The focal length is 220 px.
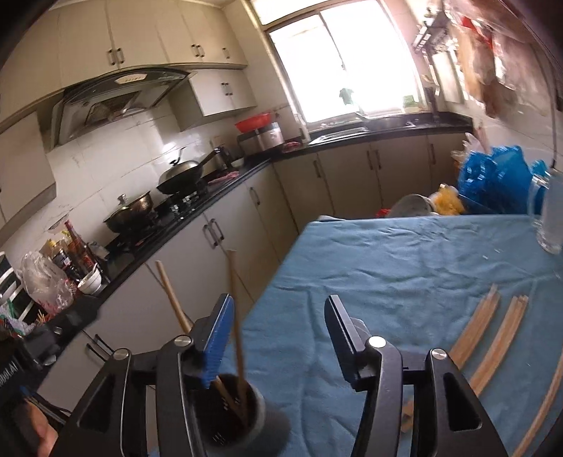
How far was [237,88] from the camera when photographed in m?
1.65

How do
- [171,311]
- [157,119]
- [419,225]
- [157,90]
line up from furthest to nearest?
[157,119]
[157,90]
[171,311]
[419,225]

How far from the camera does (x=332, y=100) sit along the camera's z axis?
5.592 ft

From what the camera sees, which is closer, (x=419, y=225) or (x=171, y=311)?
(x=419, y=225)

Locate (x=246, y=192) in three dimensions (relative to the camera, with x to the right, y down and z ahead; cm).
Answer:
(-21.4, -22.1, 130.7)

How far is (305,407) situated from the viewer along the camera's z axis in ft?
0.63

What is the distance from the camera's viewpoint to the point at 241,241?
1250 millimetres

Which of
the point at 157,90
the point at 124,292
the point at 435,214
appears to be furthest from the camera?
the point at 157,90

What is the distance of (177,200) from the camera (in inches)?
44.40

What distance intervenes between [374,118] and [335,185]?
55.9cm

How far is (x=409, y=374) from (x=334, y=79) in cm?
209.9

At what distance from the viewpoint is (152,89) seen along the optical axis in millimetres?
958

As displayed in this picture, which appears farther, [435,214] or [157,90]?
[157,90]

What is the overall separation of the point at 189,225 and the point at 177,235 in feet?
0.27

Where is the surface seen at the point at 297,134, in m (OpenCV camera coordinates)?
(0.147, -0.889, 1.918)

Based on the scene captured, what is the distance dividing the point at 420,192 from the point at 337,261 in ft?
3.81

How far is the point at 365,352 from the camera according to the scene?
6.9cm

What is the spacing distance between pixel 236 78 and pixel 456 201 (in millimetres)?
1943

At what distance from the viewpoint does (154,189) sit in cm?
130.6

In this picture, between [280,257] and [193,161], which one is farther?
[280,257]

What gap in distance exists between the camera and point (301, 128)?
1.62 meters

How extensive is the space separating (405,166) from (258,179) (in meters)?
0.96

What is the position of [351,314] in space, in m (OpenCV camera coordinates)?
(0.104, 0.125, 0.295)
